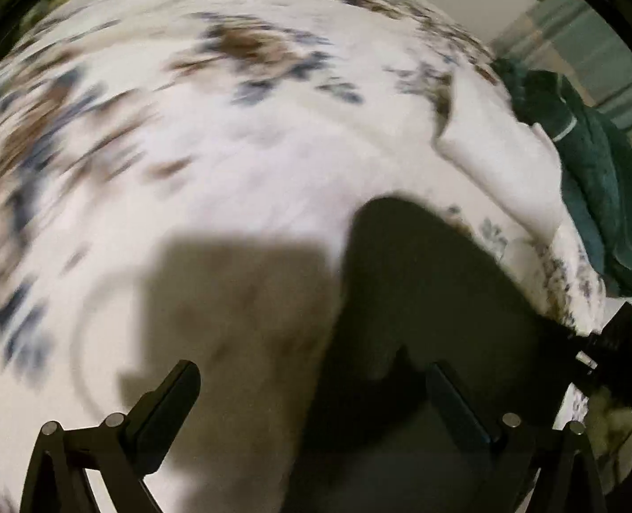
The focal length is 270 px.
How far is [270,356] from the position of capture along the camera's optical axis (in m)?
0.131

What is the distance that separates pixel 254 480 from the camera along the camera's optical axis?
0.103 metres

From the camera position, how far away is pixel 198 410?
10.8cm

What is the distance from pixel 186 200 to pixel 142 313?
6.6 centimetres

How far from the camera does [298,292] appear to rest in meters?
0.148

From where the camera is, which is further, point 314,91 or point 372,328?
point 314,91

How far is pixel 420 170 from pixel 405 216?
0.245 feet

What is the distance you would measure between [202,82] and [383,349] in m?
0.228

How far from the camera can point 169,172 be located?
0.140m

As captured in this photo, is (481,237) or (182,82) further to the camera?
(481,237)

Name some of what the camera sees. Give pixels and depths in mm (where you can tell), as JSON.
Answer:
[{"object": "floral blanket", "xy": [231, 158], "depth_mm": 159}, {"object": "dark cloth", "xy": [422, 300]}]

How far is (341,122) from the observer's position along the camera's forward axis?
20.7cm

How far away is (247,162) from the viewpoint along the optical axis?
16.2 cm

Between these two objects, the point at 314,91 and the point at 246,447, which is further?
the point at 314,91

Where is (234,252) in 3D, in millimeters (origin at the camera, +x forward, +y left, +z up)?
(141, 43, 3)

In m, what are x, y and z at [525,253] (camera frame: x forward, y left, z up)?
(0.269, -0.260, 0.011)

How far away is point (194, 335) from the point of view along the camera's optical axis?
120 mm

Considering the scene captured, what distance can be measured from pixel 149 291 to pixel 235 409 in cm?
7.3
